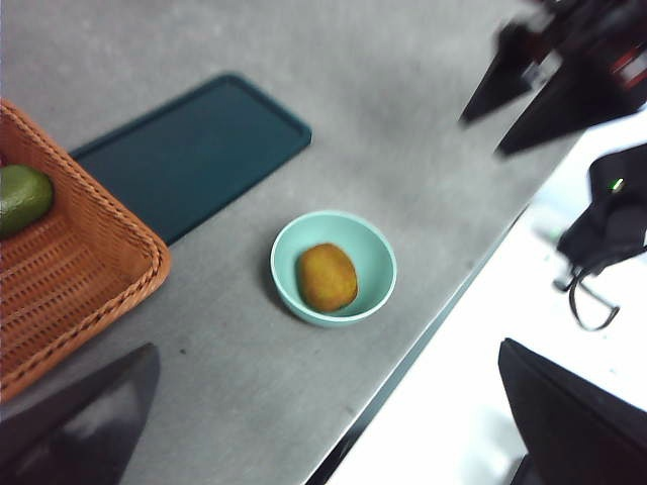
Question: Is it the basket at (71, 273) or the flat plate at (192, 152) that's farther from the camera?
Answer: flat plate

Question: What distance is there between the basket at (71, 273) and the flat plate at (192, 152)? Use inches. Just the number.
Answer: 7.7

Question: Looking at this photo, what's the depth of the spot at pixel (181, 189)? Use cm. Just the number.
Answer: 51.1

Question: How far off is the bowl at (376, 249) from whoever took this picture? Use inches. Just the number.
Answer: 18.4

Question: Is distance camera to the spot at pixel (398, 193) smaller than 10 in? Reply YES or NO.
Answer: NO

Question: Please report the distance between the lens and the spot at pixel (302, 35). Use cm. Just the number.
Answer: 71.9

